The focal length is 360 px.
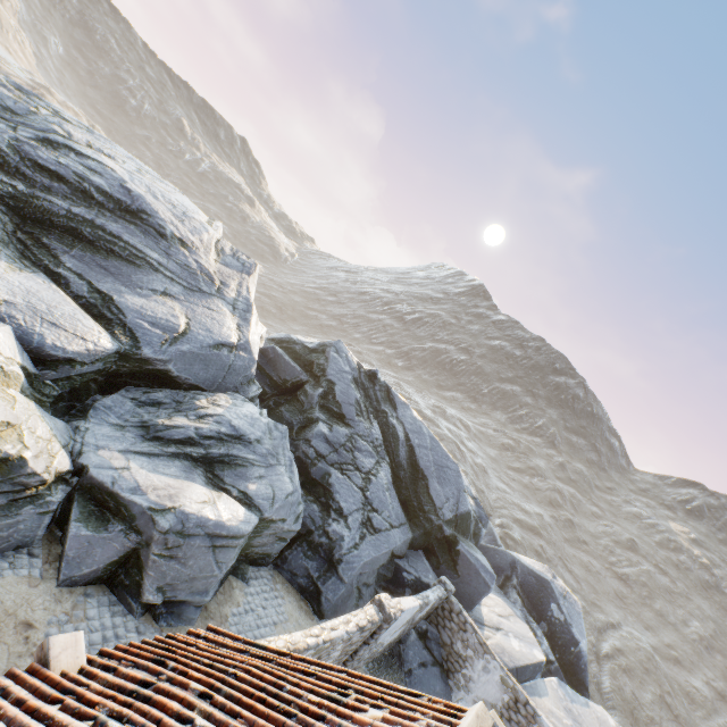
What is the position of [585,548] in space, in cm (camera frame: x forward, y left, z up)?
(5088, -3108, -2583)

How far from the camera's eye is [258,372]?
18859 mm

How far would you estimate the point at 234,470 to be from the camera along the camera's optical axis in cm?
1131

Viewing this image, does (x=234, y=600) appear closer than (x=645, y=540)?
Yes

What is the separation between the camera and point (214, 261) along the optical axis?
1658cm

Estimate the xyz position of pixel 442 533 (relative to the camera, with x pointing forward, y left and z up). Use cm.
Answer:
(1722, -374, -804)

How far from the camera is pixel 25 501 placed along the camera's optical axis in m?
7.42

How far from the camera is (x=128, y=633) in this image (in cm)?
788

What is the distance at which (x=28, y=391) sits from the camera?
328 inches

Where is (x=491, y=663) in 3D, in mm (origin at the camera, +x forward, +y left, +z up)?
(13367, -4699, -11049)

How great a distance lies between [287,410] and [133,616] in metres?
10.4

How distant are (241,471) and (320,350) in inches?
403

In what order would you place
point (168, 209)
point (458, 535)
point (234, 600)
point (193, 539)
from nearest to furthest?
point (193, 539) → point (234, 600) → point (168, 209) → point (458, 535)

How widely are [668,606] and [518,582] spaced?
45403 mm

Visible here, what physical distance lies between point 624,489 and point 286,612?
301ft

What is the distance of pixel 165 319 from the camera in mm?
12219

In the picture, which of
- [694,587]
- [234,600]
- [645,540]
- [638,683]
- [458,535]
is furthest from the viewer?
[645,540]

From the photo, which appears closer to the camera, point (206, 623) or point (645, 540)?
point (206, 623)

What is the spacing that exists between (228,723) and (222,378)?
37.6ft

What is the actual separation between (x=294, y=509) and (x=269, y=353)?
29.7 ft

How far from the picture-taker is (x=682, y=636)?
4434 cm

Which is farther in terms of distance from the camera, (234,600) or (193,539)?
(234,600)

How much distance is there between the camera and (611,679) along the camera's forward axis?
30.5 meters
